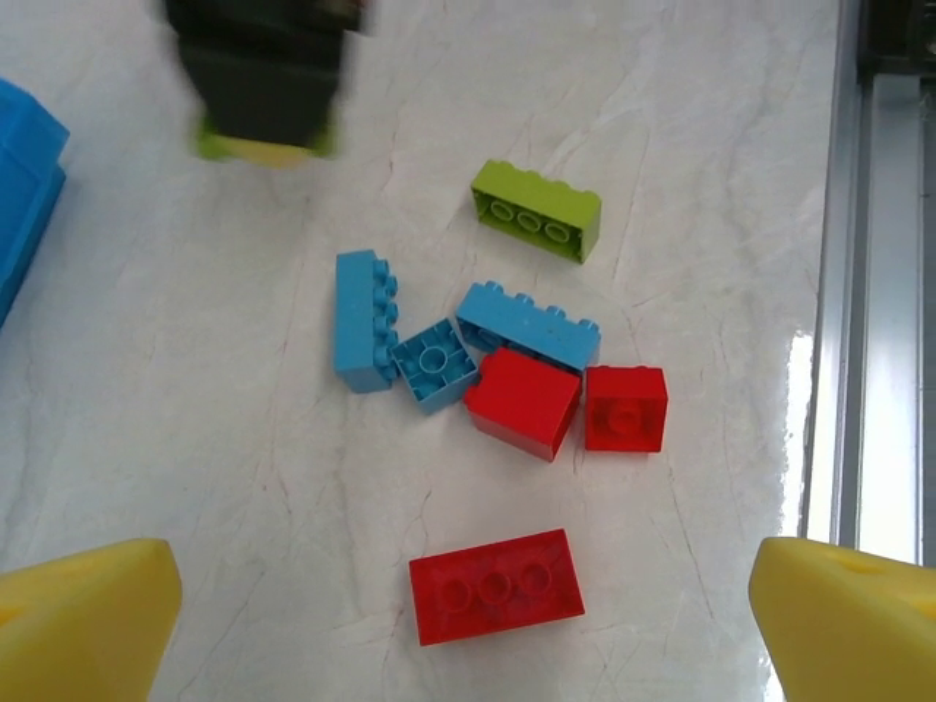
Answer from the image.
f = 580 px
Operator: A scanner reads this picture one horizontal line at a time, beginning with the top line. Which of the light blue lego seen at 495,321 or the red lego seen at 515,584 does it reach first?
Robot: the light blue lego
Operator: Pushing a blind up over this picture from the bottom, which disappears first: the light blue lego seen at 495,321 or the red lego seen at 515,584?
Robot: the red lego
